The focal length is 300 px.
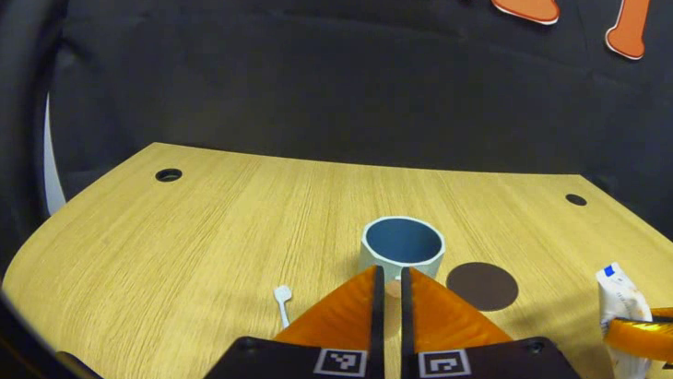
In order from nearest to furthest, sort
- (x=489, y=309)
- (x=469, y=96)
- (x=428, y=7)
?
(x=489, y=309) → (x=428, y=7) → (x=469, y=96)

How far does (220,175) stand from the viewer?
22.47 inches

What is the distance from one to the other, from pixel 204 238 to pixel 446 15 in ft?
1.919

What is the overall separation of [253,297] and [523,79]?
64.2cm

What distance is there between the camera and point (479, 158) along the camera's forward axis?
2.038 feet

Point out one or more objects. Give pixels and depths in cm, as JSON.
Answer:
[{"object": "dark round coaster", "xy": [481, 286], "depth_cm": 34.9}, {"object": "desktop", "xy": [173, 245], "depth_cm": 38.1}, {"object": "cup", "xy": [403, 245], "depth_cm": 33.1}]

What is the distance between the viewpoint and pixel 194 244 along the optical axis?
0.393 m

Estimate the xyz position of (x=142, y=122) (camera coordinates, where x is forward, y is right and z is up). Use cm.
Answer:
(61.7, -50.5, 16.1)

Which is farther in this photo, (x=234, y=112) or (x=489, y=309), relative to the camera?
(x=234, y=112)

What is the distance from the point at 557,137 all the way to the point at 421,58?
16.46 inches

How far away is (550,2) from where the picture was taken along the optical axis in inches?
13.61

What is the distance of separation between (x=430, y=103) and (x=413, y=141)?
103mm

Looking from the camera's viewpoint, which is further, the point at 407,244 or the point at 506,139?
the point at 506,139

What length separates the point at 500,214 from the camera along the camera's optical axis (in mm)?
504

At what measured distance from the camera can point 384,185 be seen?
1.929 feet

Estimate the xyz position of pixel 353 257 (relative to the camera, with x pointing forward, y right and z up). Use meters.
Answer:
(0.408, 0.021, -0.110)

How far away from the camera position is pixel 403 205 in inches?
20.93

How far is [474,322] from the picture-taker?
0.284 feet
